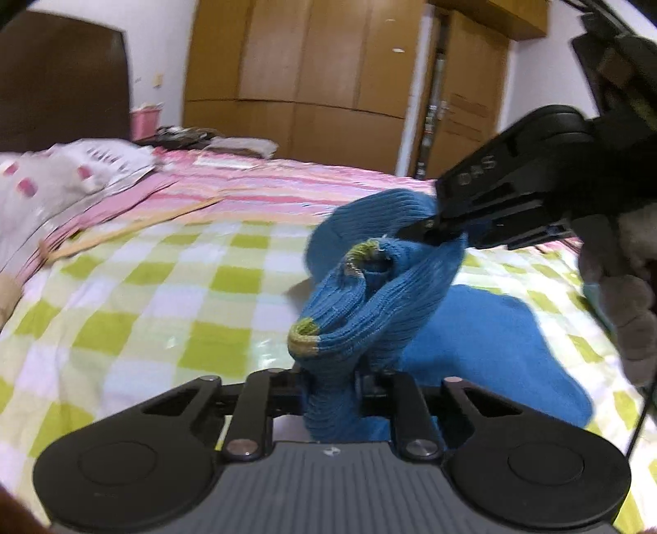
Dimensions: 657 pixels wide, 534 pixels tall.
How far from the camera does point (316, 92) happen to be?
6.195 ft

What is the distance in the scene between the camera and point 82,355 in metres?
0.193

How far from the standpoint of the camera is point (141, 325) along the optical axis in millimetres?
239

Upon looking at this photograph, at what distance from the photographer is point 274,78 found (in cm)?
179.9

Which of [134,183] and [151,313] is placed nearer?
[151,313]

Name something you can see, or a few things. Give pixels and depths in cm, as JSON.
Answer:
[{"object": "green-checked bed cover", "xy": [143, 296], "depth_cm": 27.6}, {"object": "small blue knitted sweater", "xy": [484, 341], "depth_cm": 23.7}]

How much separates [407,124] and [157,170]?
204.0 centimetres

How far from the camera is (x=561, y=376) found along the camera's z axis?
7.75 inches

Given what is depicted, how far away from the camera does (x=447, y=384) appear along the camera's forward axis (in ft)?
0.292

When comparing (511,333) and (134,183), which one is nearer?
(511,333)

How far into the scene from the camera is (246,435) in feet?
0.207

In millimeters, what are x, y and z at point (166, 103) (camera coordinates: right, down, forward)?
(-1110, -1219, 1585)

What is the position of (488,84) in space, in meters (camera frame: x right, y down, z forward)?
(1.580, -1.999, 2.278)

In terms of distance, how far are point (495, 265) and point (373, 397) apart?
47.9 cm

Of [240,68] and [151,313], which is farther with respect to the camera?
[240,68]

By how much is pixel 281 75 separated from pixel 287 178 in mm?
1521

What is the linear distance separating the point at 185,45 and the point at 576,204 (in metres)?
2.508

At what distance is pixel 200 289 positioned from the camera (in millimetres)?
304
